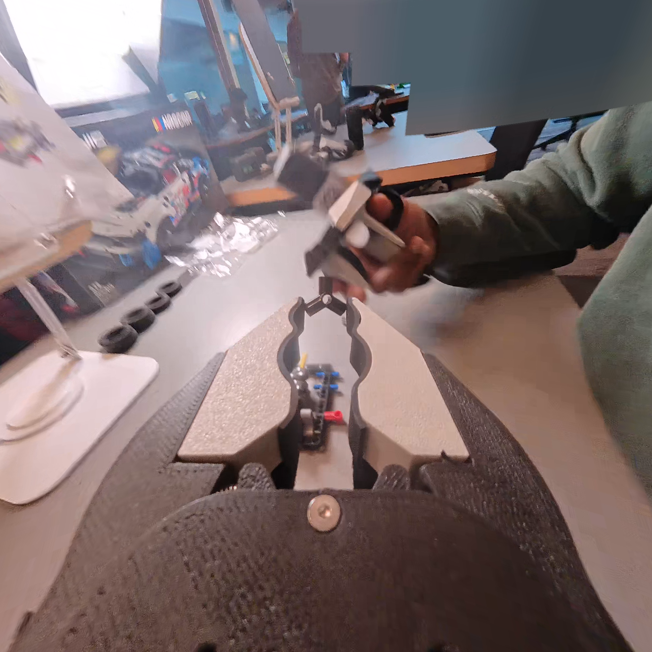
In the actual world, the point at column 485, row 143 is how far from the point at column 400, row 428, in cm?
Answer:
Estimated: 78.0 cm.
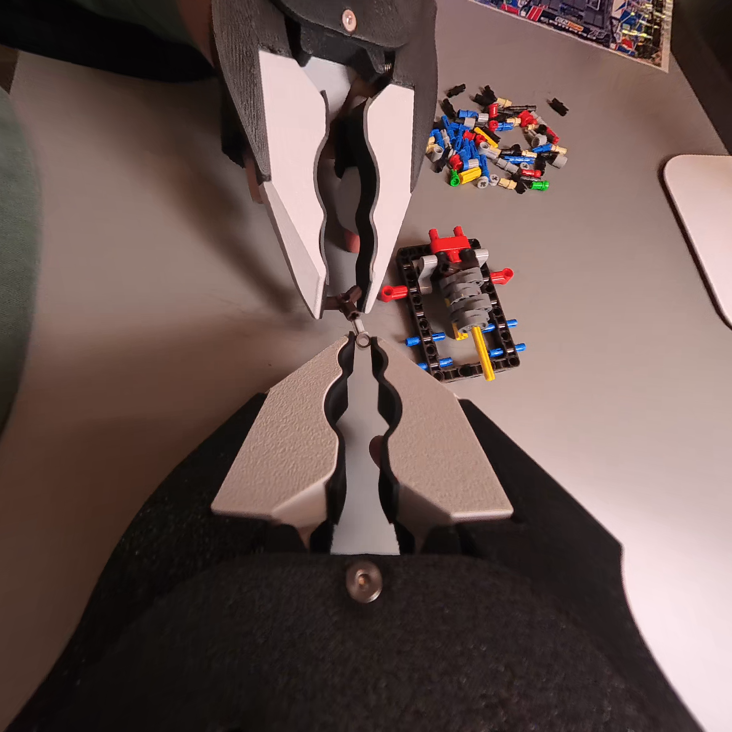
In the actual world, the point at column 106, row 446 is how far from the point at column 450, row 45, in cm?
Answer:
Estimated: 39.9 cm.
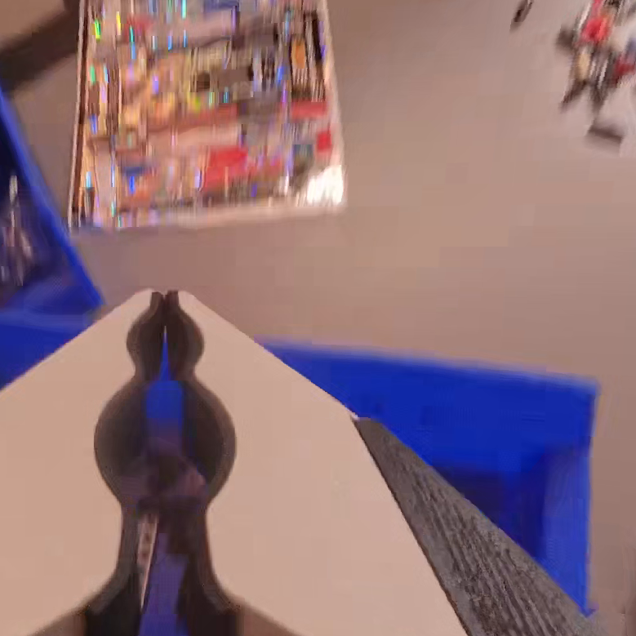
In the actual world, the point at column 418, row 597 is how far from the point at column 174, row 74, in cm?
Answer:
Estimated: 40.3 cm.
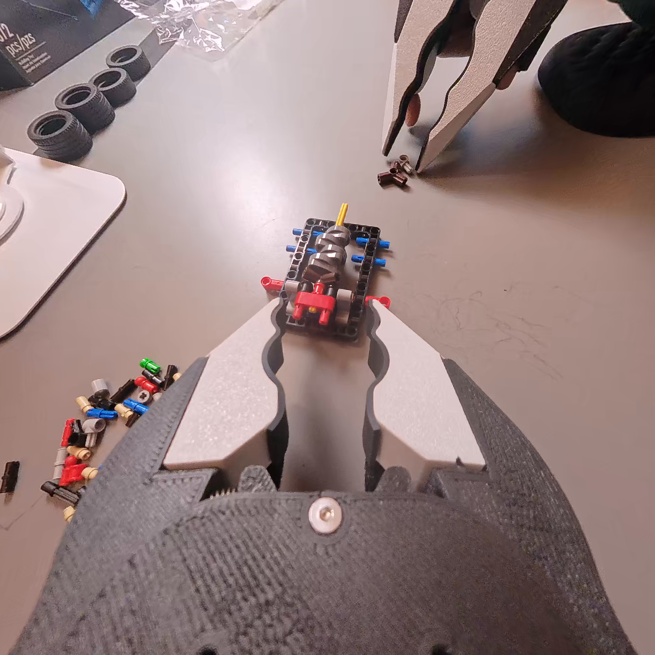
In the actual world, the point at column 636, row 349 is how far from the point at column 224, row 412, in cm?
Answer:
Estimated: 22.5 cm.
